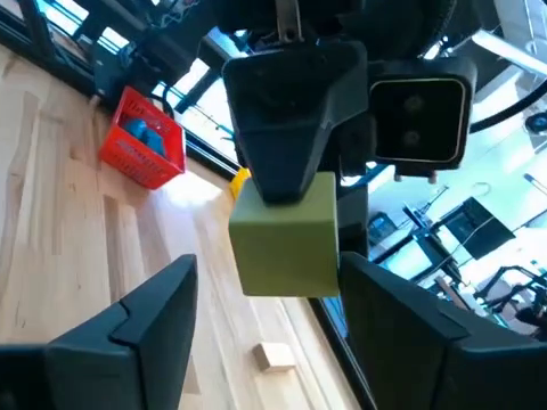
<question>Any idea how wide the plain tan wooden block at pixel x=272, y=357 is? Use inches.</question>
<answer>1.3in.</answer>
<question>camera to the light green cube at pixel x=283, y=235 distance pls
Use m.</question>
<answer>0.109m.</answer>
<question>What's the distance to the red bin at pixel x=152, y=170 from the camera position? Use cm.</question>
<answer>50.1cm.</answer>
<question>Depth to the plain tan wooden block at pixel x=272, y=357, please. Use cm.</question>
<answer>43.8cm.</answer>
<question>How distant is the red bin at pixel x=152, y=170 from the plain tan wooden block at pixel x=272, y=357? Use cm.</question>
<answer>28.4cm.</answer>
